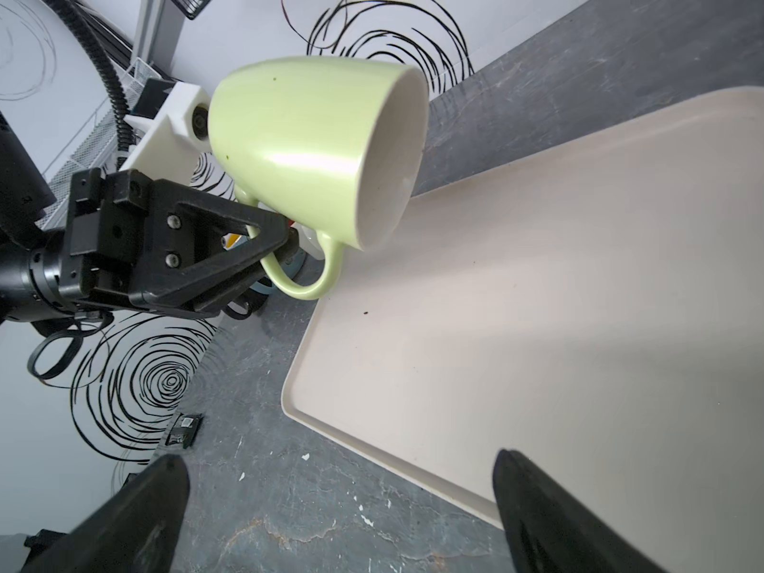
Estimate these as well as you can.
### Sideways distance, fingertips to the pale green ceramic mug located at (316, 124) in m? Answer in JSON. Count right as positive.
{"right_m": -0.011}

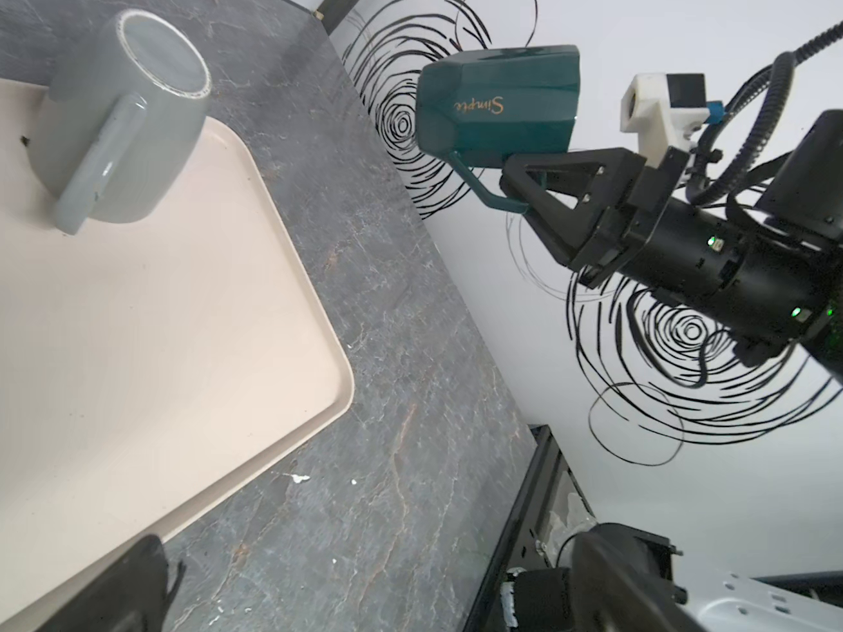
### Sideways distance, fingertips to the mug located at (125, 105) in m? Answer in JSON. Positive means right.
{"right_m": -0.127}

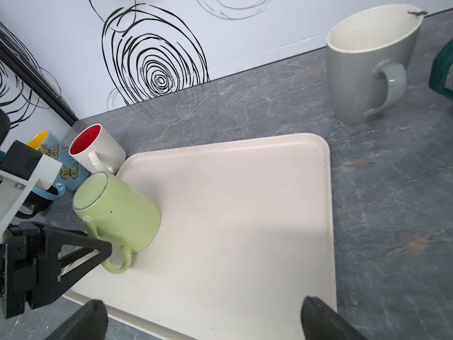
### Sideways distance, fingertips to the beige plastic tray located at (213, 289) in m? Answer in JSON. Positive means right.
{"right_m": 0.010}

